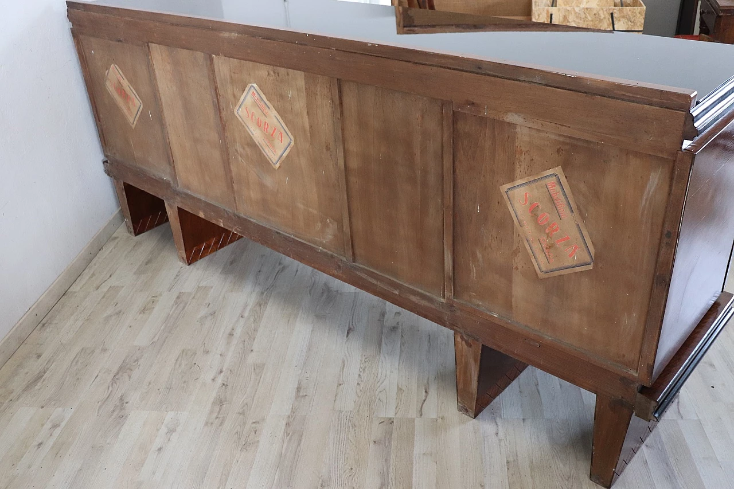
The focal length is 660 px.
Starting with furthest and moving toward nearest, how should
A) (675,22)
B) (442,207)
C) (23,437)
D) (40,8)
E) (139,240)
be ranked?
(675,22) > (139,240) > (40,8) > (23,437) > (442,207)

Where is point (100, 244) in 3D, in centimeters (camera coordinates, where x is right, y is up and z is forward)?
(-103, 0, 255)

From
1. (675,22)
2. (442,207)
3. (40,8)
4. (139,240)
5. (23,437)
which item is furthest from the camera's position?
(675,22)

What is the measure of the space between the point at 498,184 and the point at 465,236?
0.16m

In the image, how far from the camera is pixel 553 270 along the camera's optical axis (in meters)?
1.31

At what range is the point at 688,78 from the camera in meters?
1.15

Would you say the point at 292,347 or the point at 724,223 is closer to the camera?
the point at 724,223

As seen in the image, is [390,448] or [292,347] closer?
[390,448]

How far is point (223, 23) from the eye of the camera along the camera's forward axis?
5.57 feet

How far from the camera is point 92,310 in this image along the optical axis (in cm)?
219

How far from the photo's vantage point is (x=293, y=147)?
1701 millimetres

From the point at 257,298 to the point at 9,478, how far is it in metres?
0.88

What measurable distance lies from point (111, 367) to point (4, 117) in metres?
0.84

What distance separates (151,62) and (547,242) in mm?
1338

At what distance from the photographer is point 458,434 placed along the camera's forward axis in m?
1.64

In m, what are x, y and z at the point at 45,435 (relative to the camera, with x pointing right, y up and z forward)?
(-0.83, -0.49, 1.70)

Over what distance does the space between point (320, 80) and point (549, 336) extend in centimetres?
77

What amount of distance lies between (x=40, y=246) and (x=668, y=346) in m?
1.91

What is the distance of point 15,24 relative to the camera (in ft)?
6.68

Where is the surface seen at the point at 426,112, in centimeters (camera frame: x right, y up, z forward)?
(12, 27, 136)

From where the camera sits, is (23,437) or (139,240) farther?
(139,240)

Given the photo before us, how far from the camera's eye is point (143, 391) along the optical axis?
5.99ft

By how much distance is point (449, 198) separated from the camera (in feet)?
4.62
